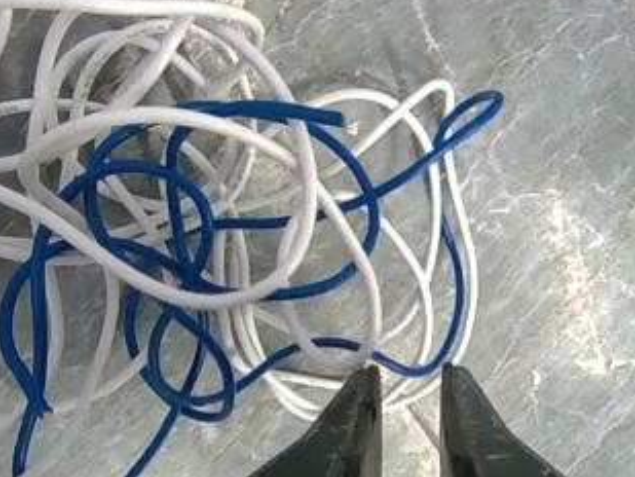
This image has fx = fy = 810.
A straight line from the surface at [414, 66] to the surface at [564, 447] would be 132 millimeters long.
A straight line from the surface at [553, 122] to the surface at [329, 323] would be 69 millimeters long.
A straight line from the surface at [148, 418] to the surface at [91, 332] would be 24 millimeters long.
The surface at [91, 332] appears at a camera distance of 151 millimeters.
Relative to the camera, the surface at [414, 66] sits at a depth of 160 millimeters.
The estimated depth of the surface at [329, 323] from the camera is 174 millimeters.
